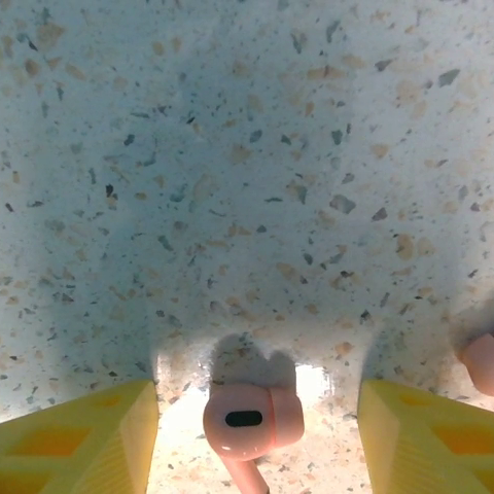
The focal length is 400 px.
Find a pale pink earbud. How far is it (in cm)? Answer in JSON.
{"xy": [252, 420], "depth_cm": 8.1}
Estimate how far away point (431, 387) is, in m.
0.09
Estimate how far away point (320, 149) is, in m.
0.07
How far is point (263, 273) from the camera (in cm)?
8.3
